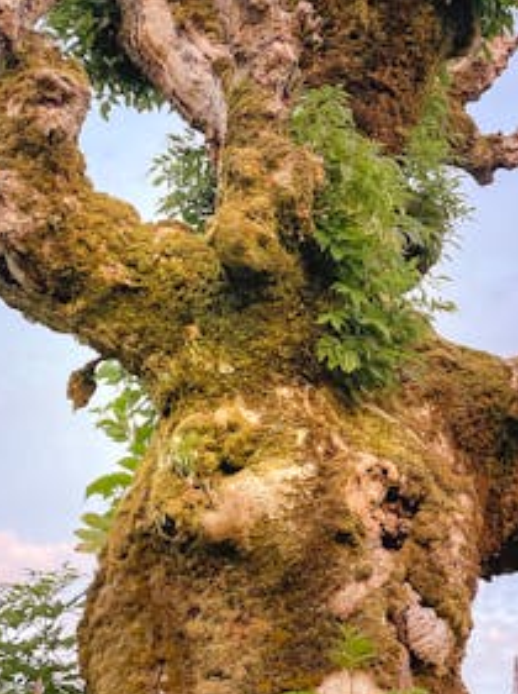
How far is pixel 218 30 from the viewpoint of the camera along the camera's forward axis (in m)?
9.51

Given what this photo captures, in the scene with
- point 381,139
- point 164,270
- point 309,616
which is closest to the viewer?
point 309,616

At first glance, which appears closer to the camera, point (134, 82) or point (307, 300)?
point (307, 300)

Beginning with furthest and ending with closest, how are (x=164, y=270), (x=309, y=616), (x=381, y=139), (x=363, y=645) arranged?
(x=381, y=139) → (x=164, y=270) → (x=309, y=616) → (x=363, y=645)

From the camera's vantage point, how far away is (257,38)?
7996mm

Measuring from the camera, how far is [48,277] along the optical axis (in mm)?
7334

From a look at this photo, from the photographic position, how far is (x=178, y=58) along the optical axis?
367 inches

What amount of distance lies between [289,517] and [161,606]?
0.93 metres

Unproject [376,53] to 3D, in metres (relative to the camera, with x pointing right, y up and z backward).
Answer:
(1.05, 2.64, -9.56)

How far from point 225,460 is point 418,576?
4.60 feet

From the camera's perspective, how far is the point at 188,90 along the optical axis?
9.24 metres

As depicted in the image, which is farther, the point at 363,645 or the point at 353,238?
the point at 353,238

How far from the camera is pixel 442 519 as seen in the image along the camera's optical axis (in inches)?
278

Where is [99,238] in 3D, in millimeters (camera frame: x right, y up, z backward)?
(-1071, 742, -7379)

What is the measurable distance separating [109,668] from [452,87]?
7.46 meters

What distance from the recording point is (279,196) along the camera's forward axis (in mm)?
7072

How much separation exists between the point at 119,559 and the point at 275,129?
3.08 m

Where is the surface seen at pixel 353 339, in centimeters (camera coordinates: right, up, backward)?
(62, 6, -709)

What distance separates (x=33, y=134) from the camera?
7.52 m

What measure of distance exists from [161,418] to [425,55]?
462cm

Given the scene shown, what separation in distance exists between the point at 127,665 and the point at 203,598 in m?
0.60

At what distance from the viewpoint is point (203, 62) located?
30.6ft
